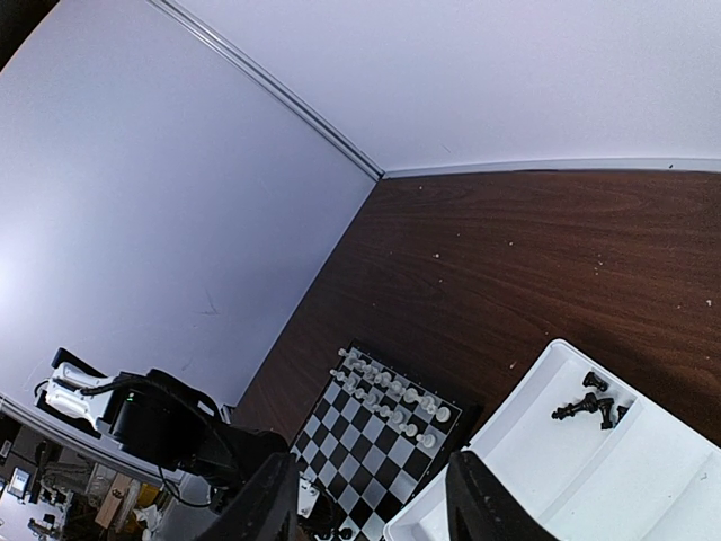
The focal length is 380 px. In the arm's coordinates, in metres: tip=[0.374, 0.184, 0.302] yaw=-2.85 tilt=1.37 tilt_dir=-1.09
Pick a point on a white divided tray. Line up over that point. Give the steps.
White divided tray: at (642, 479)
Spot straight below the gripper: (607, 523)
Offset right in the image ≈ 0.041 m
Offset up in the image ≈ 0.024 m
Image right, in the arm's axes = (cos(yaw), sin(yaw)) = (cos(-2.85), sin(-2.85)) = (-0.958, -0.287)
Image up, in the arm's axes = (-sin(yaw), cos(yaw)) = (0.287, -0.958)
Move = offset right · image right + offset up · image up = 0.041 · (-0.958, -0.287) + 0.024 · (0.287, -0.958) = (-0.032, -0.035) m
Goal = tip + move = (0.374, 0.184) + (-0.032, -0.035) = (0.342, 0.149) m
Distance to move = √((-0.032)² + (-0.035)²) = 0.047 m
Lined up before moving (within 0.02 m)? 0.047 ≥ 0.02, so no
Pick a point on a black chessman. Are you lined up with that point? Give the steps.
Black chessman: at (589, 405)
Spot straight below the gripper: (607, 523)
Offset right in the image ≈ 0.019 m (as if seen from straight overhead; perspective puts the point's pixel left of the landing spot)
Offset up in the image ≈ 0.109 m
Image right, in the arm's axes = (cos(yaw), sin(yaw)) = (cos(-2.85), sin(-2.85)) = (-0.958, -0.287)
Image up, in the arm's axes = (-sin(yaw), cos(yaw)) = (0.287, -0.958)
Move = offset right · image right + offset up · image up = 0.019 · (-0.958, -0.287) + 0.109 · (0.287, -0.958) = (0.013, -0.110) m
Goal = tip + move = (0.374, 0.184) + (0.013, -0.110) = (0.387, 0.074) m
Distance to move = √(0.013² + (-0.110)²) = 0.111 m
Lined up (within 0.02 m)? 0.111 ≥ 0.02, so no
